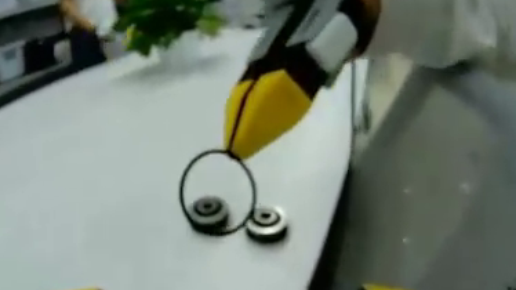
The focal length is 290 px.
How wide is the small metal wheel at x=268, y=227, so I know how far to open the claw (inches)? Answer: Approx. 1.5 inches.
